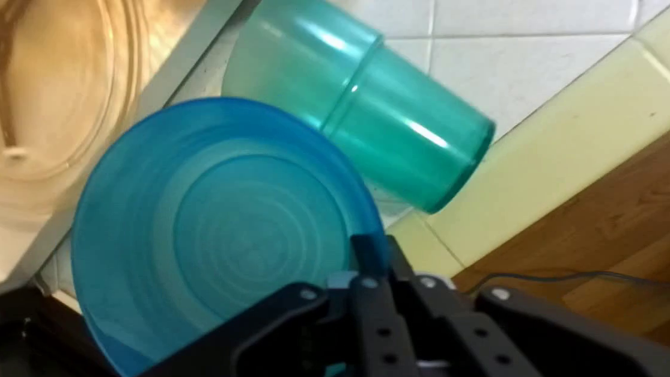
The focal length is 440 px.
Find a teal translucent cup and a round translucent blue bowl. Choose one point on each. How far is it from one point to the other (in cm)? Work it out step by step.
Teal translucent cup: at (315, 67), depth ≈ 22.9 cm
Round translucent blue bowl: at (224, 208), depth ≈ 17.8 cm
Offset in the image plane ≈ 8.4 cm
Depth offset = 22.9 - 17.8 = 5.1 cm
Distance = √(offset in the image plane² + depth offset²) = √(8.4² + 5.1²) = 9.8 cm
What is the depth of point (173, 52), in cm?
28.9
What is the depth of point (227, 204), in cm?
17.8
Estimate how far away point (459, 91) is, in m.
0.281
